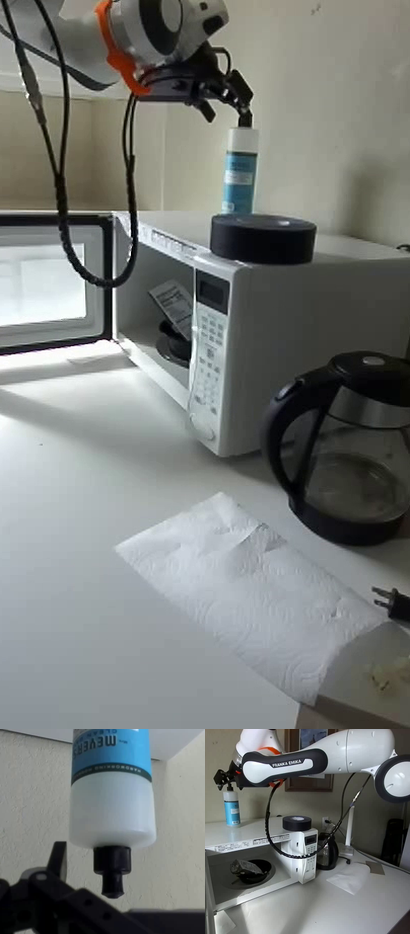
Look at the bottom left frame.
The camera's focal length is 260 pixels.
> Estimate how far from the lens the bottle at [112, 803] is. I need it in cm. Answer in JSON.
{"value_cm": 17.2}
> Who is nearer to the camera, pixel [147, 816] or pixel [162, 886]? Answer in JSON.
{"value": "pixel [147, 816]"}
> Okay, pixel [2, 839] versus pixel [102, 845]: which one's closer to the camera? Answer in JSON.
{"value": "pixel [102, 845]"}
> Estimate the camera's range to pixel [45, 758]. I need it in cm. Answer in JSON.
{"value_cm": 36.0}
